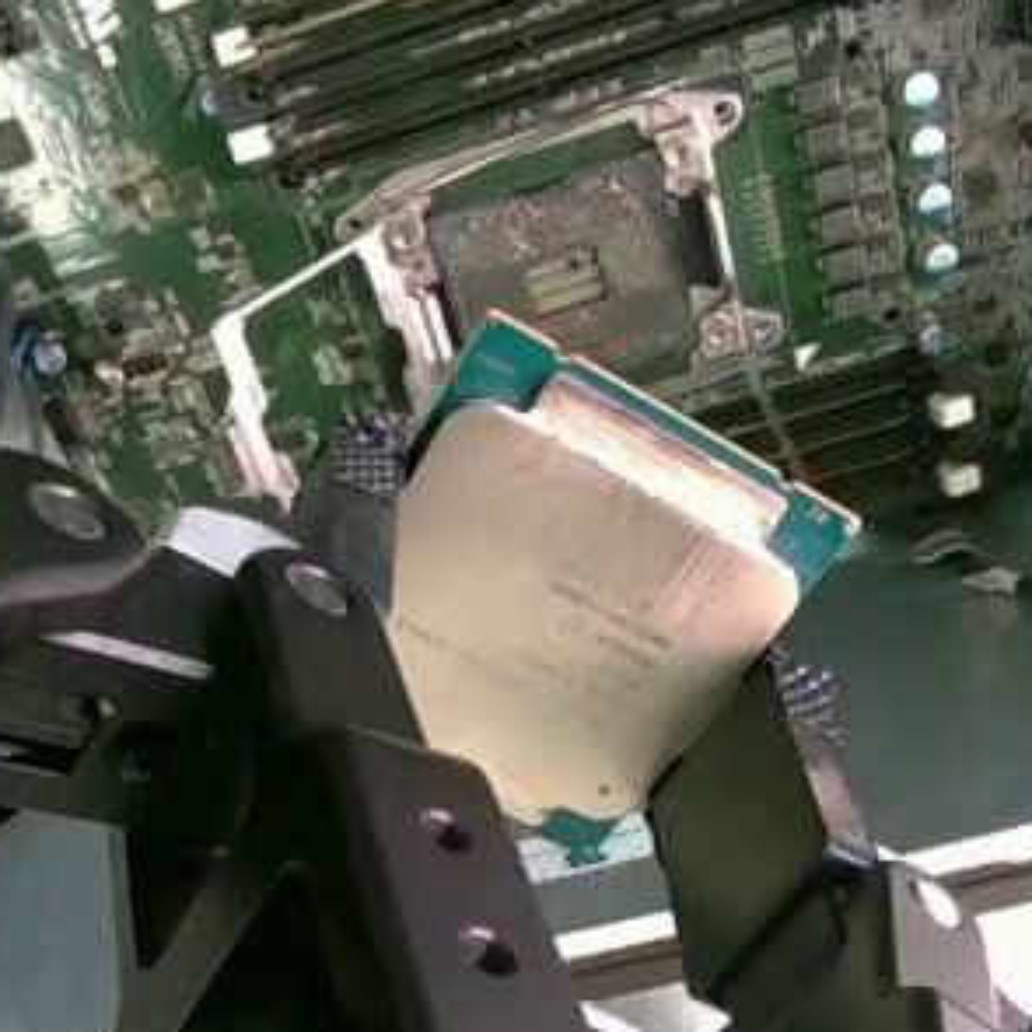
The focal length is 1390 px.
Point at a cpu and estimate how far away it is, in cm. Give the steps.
Position in the image: (606, 547)
Edges: (398, 498), (727, 691)
Apparent size = √((727 - 398)² + (691 - 498)²) = 381 px
Real size ≈ 4.1 cm
Depth = focal length · real size / apparent size = 1390 · 4.1 / 381 = 15.0 cm
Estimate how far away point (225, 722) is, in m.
0.11
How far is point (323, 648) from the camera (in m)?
0.10
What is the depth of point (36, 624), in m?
0.10
